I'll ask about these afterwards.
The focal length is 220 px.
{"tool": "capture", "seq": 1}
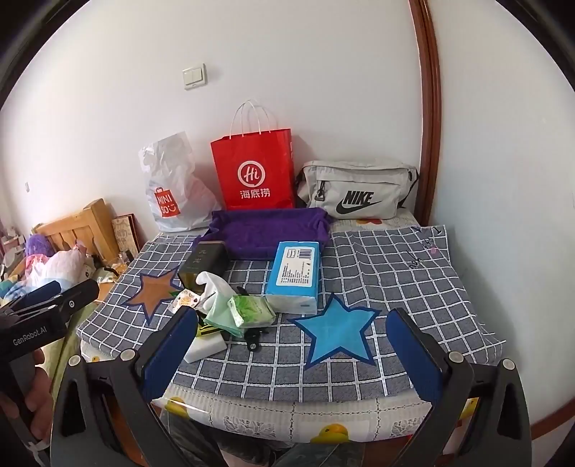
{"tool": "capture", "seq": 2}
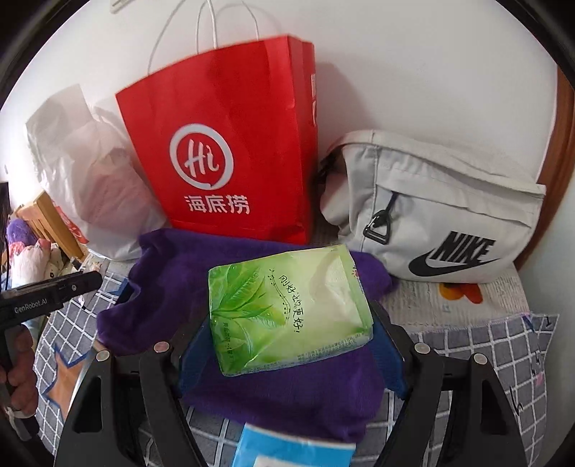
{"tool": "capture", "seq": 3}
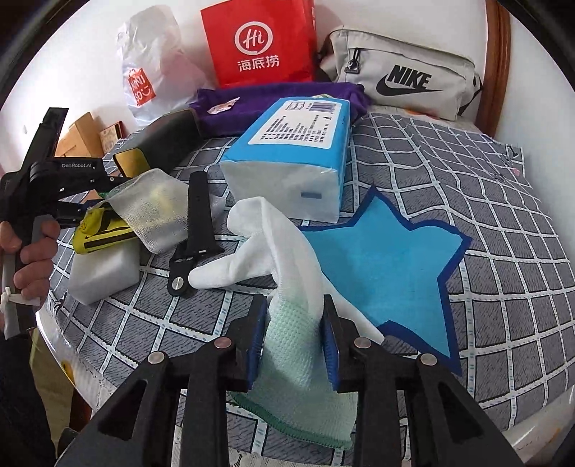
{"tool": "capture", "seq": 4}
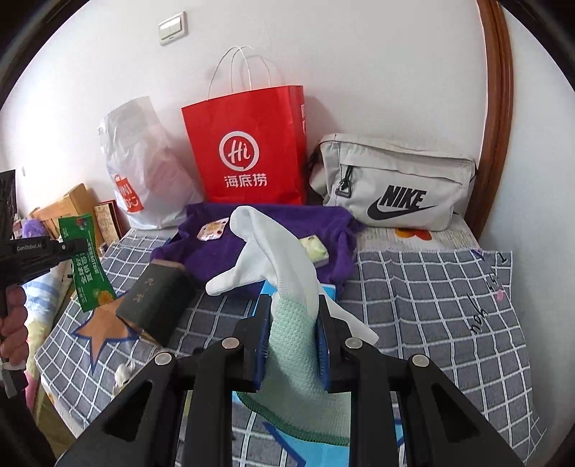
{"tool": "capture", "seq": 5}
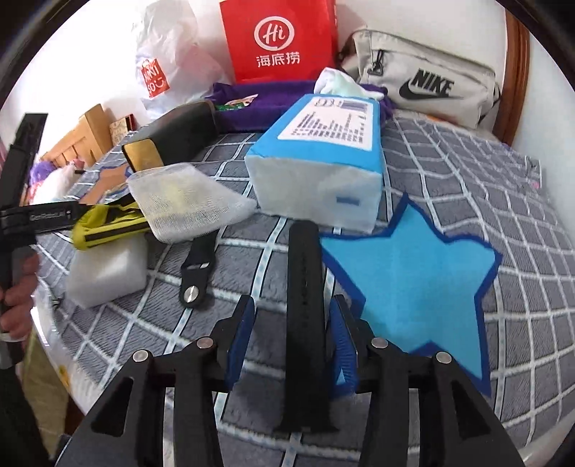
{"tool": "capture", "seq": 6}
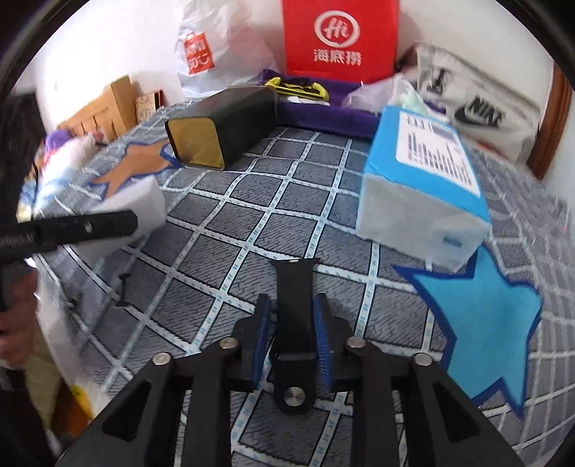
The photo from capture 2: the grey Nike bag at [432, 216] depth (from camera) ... 205 mm
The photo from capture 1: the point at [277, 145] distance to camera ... 587 mm
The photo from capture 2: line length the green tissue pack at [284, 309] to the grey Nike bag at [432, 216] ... 198 mm
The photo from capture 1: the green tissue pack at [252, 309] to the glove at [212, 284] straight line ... 82 mm
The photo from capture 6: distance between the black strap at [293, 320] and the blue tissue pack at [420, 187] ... 100 mm
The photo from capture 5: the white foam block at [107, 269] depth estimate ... 118 mm
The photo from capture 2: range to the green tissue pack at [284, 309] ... 97 mm
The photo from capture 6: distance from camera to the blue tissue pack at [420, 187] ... 104 mm
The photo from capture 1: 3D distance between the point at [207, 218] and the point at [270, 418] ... 605 mm
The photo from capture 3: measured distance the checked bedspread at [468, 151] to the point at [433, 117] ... 142 mm
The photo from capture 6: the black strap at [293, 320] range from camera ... 113 mm
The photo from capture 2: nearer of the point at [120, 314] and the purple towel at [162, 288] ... The point at [120, 314]
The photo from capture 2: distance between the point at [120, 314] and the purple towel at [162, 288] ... 80 mm
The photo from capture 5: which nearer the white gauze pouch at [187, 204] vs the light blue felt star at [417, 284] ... The light blue felt star
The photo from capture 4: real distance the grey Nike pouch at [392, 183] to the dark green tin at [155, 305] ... 434 mm
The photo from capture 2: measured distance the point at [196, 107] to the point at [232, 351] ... 215 mm
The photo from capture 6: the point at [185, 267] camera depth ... 142 mm
